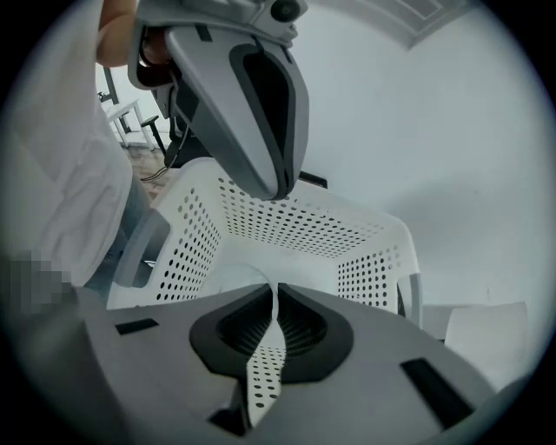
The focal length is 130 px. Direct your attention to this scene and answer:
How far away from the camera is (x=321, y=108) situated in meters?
0.769

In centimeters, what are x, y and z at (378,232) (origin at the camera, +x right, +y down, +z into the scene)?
(18.1, 2.1, 20.6)

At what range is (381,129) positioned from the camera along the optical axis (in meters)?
0.601

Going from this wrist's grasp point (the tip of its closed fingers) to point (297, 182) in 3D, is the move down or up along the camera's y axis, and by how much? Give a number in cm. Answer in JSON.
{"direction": "up", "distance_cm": 10.0}

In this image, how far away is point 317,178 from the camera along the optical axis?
1361 mm

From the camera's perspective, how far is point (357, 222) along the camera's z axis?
19.7 centimetres

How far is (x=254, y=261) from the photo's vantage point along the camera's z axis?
0.302 metres

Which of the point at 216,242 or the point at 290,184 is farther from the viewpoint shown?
the point at 216,242

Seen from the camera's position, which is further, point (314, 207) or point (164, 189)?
point (314, 207)

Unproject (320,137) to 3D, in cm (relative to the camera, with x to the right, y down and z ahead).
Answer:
(34.4, -69.1, 96.3)

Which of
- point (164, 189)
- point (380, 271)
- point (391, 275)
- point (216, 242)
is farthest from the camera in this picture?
point (216, 242)

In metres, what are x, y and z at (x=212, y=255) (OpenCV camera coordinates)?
(-0.148, 0.077, 0.271)

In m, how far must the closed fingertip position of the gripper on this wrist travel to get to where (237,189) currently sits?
0.134

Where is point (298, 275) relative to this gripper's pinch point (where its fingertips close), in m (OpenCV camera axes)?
(0.055, 0.082, 0.198)

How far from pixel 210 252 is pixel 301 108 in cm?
28.0

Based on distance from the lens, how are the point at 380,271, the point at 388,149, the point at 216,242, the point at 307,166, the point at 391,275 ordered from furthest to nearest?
the point at 307,166, the point at 388,149, the point at 216,242, the point at 380,271, the point at 391,275

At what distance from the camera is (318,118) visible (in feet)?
2.745

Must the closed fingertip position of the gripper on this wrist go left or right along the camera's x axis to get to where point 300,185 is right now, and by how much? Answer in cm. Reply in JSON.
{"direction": "right", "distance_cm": 3.4}

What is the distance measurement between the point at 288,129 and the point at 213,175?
13.9cm

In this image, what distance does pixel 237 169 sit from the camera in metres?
0.062

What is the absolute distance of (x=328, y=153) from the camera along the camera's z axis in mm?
1050

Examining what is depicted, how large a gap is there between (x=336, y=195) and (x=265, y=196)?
122 mm

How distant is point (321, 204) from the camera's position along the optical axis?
0.179 m

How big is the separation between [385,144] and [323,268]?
2.681 ft

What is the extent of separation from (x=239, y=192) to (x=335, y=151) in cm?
114.2

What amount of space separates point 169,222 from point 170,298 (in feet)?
0.361

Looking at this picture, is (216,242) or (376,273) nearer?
(376,273)
